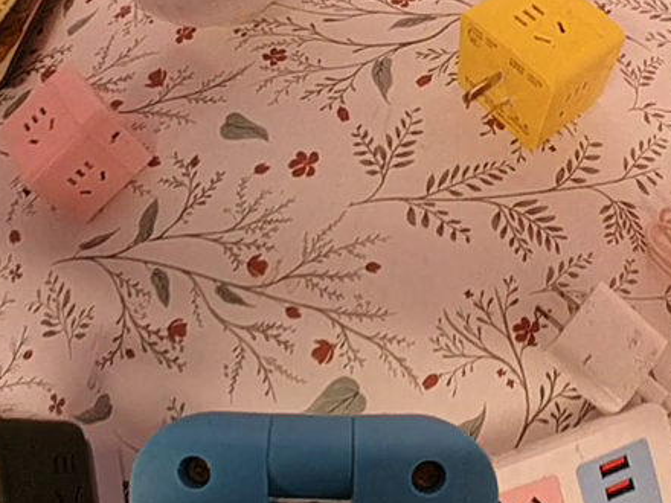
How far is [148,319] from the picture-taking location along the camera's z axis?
26.2 cm

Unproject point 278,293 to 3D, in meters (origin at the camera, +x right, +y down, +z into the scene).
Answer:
(-0.028, 0.021, 0.255)

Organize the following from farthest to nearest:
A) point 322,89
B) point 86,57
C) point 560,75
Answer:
point 86,57, point 322,89, point 560,75

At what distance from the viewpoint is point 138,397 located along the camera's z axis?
0.250 m

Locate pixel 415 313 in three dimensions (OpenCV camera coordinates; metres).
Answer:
(0.038, 0.029, 0.241)

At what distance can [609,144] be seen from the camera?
0.253 meters

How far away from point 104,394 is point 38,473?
79mm

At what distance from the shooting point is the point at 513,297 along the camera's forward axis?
236 millimetres

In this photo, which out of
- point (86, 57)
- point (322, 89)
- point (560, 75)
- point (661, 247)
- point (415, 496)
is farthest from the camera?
point (86, 57)

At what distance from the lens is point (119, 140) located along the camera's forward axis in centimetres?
26.1

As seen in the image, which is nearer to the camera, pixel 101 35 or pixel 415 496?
pixel 415 496

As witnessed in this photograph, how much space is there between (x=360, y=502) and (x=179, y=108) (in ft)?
0.913

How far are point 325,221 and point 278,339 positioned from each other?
6.4 cm

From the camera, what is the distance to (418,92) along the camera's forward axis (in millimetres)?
280

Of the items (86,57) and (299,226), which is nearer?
(299,226)

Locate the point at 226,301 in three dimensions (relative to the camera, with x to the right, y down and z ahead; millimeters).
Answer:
(-55, 25, 259)

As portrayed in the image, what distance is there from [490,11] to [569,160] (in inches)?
3.46

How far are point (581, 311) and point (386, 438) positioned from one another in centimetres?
15.4

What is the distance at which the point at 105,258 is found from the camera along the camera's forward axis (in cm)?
27.9

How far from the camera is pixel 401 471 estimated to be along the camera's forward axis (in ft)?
0.264

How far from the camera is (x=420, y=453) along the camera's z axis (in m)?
0.082

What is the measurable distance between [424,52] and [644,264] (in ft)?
0.554

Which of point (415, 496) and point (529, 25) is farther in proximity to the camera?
point (529, 25)
